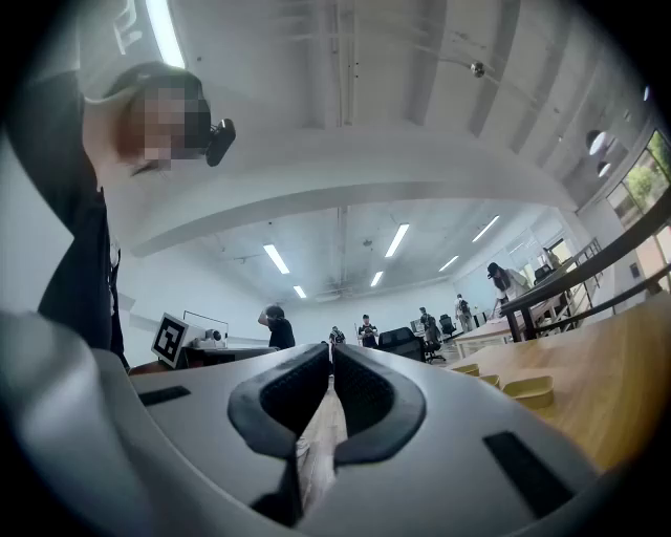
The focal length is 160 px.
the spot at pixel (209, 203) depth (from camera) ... 1.2m
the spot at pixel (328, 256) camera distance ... 4.4m
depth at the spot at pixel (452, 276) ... 6.1m
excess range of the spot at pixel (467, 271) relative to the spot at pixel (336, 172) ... 4.0m
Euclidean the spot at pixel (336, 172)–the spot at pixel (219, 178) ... 1.2m
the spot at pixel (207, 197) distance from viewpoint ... 1.2m
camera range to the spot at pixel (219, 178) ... 1.3m
